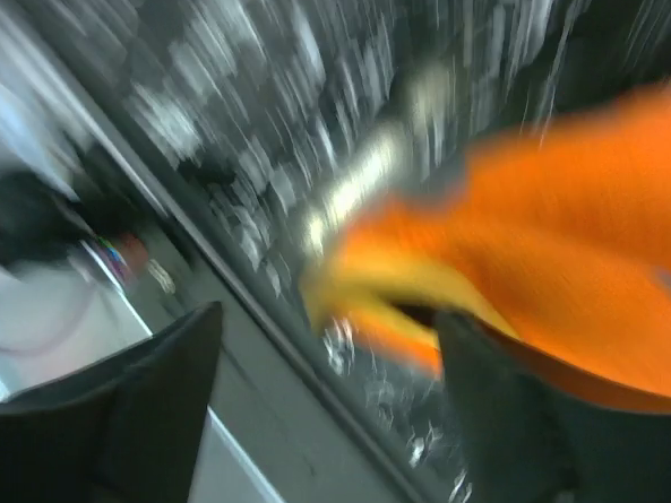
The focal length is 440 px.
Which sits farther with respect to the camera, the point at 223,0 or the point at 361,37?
the point at 223,0

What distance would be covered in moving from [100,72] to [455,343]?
0.492 m

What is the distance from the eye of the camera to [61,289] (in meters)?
0.552

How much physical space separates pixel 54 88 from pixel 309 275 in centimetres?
37.6

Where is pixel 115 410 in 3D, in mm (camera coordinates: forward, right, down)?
(75, -38, 27)

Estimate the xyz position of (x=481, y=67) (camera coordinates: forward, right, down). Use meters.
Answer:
(0.302, 0.100, -0.126)

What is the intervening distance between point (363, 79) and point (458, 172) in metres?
0.103

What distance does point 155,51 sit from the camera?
1.397 feet

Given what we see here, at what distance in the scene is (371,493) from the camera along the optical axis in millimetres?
405

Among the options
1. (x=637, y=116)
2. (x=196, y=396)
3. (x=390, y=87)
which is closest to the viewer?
(x=196, y=396)

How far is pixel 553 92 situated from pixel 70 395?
311 mm

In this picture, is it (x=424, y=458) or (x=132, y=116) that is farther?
(x=132, y=116)

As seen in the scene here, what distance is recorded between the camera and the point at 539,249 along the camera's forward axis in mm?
305

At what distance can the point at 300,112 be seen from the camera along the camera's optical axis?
0.370 metres

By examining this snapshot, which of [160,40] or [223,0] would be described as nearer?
[223,0]

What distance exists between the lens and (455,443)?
36.2 centimetres

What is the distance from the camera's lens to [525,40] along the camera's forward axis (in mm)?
288

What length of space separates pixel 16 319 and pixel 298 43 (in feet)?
1.643

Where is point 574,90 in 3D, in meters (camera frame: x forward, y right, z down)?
(0.281, 0.152, -0.102)

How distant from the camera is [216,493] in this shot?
0.493m

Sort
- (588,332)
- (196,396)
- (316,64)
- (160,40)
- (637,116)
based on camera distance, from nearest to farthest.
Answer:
(196,396), (637,116), (588,332), (316,64), (160,40)

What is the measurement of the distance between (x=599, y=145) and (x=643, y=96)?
3.5 centimetres

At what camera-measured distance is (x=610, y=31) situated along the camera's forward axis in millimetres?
267
